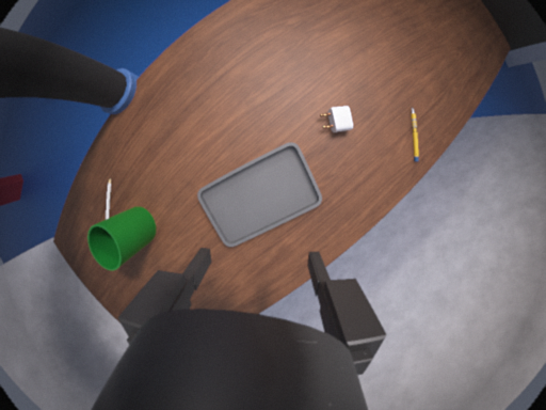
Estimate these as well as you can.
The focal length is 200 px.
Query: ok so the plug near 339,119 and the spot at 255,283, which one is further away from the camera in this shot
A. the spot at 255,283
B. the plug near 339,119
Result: A. the spot at 255,283
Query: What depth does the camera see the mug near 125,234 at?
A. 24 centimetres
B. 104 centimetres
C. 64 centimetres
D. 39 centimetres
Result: A. 24 centimetres
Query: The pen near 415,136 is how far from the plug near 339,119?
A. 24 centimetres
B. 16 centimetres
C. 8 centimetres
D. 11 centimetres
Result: B. 16 centimetres
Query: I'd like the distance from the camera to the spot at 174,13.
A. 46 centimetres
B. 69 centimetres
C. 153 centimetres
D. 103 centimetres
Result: B. 69 centimetres
